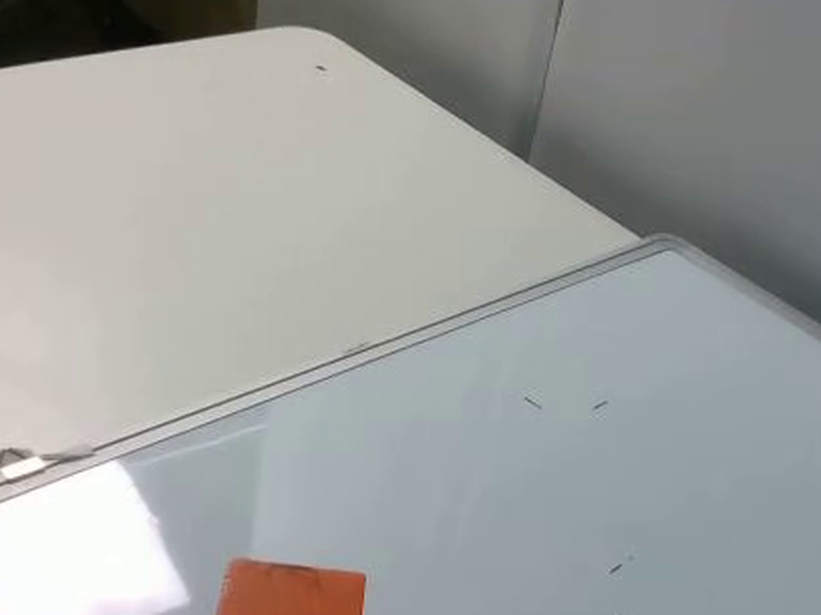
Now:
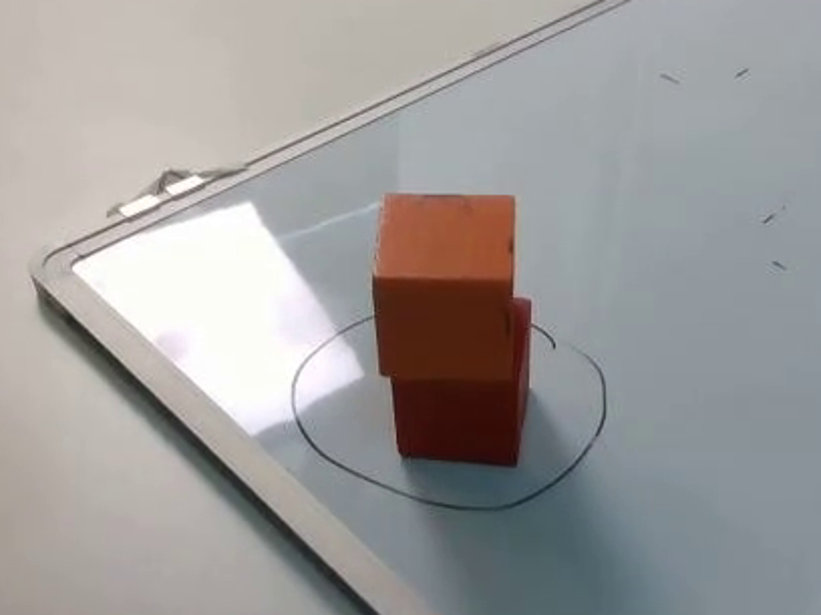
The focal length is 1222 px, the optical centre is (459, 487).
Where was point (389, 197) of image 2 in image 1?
[234, 563]
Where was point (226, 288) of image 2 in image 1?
[51, 591]
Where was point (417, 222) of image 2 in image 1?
[261, 596]
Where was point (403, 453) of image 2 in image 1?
out of view
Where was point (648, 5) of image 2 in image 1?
[520, 319]
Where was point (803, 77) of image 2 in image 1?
[660, 416]
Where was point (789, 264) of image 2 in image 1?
out of view
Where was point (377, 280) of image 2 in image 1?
out of view
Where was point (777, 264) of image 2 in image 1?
out of view
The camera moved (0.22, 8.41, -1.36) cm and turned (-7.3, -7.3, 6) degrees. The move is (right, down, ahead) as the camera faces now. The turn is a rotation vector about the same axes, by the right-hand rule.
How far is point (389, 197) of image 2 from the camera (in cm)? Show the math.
In image 1: (234, 563)
Lens distortion: small
With the camera's turn undone = (234, 563) rotated by (7.3, 7.3, -6) degrees = (393, 422)
Disparity in y = 422 − 197 = 225 px
Pixels from centre = 422 − 487 = -65 px
Depth = (focal length × move down − pixels from centre × move ahead) / disparity = (1222 × 8.41 − (-65) × (-1.36)) / 225 = (10277.02 − 88.4) / 225 = 10188.62 / 225 = 45.3 cm
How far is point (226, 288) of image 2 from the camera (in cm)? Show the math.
In image 1: (51, 591)
Lens distortion: small
With the camera's turn undone = (51, 591) rotated by (7.3, 7.3, -6) degrees = (224, 467)
Disparity in y = 467 − 288 = 179 px
Pixels from centre = 467 − 487 = -20 px
Depth = (focal length × move down − pixels from centre × move ahead) / disparity = (1222 × 8.41 − (-20) × (-1.36)) / 179 = (10277.02 − 27.2) / 179 = 10249.82 / 179 = 57.3 cm
